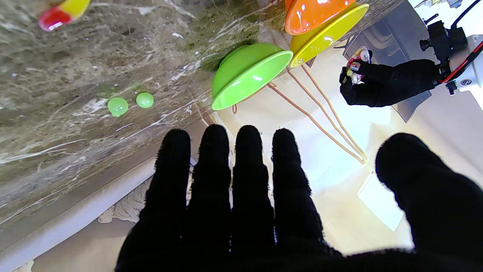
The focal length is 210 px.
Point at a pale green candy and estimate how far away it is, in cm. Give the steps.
Position in the image: (118, 106)
Opposite edges: (113, 98), (122, 114)
Size in the image = √((122 - 113)² + (114 - 98)²) = 18 px
True size ≈ 1.9 cm
Depth = focal length · true size / size in the image = 210 · 1.9 / 18 = 22.2 cm
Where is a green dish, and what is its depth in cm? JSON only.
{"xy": [252, 65], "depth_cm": 25.8}
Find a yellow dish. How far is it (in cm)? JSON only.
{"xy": [304, 40], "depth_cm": 31.8}
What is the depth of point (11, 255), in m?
0.444
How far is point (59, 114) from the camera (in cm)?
19.8
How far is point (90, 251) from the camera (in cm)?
43.4
